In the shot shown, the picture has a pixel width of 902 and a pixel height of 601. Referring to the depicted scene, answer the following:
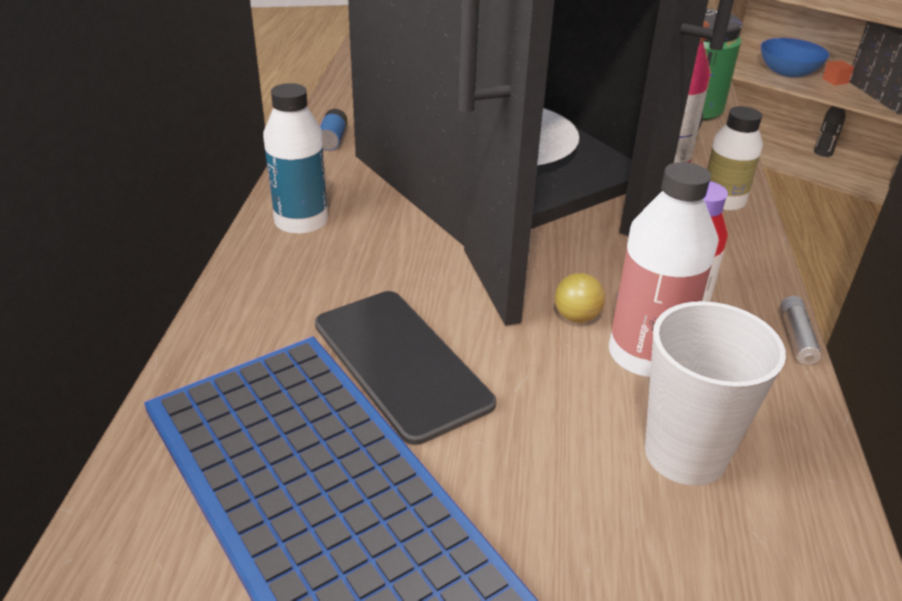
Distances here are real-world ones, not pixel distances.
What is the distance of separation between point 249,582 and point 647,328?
31.9 cm

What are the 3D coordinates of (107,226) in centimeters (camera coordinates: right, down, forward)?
(-37.2, -8.0, 90.9)

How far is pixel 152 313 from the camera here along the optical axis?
3.420ft

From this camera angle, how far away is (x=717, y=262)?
64.4cm

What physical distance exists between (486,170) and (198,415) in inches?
10.98

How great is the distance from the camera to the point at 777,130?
238.4 cm

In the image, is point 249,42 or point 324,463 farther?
point 249,42

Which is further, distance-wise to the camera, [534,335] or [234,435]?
[534,335]

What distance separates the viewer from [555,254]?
752 mm

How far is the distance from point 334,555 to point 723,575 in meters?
0.23

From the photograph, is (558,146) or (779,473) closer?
(779,473)

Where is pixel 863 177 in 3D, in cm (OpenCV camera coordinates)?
(107.6, -32.3, 219.3)

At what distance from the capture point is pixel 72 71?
813mm

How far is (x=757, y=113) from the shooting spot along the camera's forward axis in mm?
784

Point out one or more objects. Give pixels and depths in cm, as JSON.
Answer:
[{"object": "phone", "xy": [405, 367], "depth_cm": 61.7}]

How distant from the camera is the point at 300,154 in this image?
0.72 metres

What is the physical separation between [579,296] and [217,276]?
0.30 meters

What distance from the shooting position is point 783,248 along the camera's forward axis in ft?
2.53
